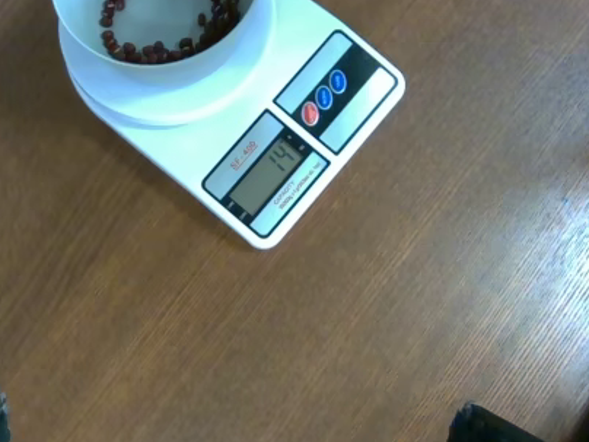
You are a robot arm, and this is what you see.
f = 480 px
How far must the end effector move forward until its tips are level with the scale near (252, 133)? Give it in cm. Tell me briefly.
Approx. 24.5 cm.
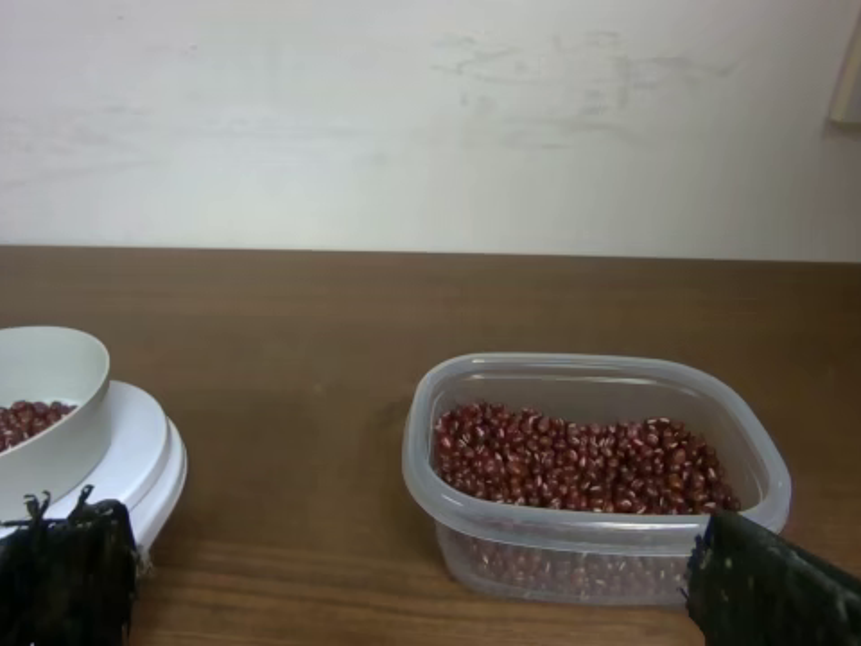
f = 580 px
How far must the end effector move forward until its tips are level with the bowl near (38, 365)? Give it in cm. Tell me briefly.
Approx. 21.2 cm.
